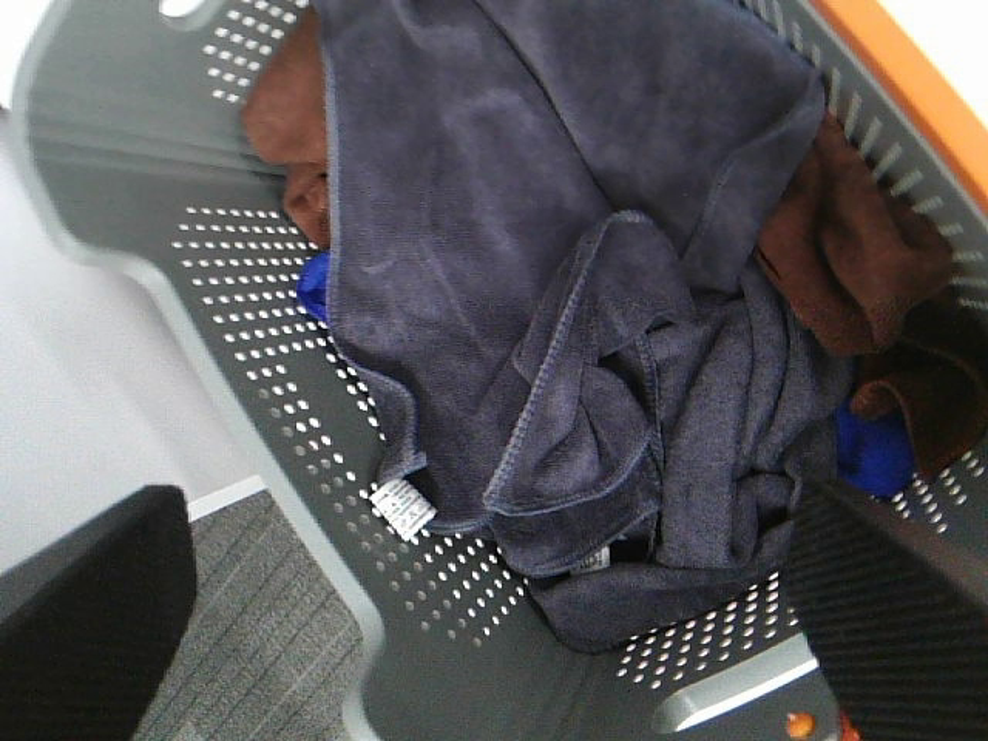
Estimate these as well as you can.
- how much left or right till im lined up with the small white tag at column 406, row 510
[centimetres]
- left 3.5 centimetres
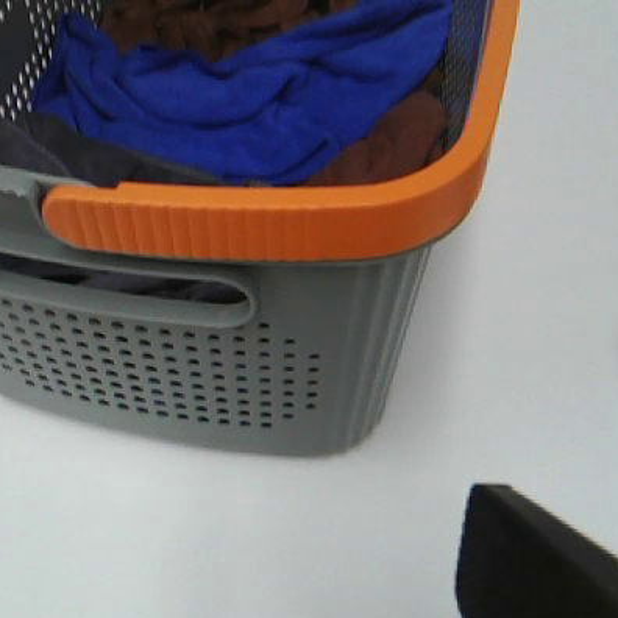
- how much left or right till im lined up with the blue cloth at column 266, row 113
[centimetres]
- right 4.3 centimetres
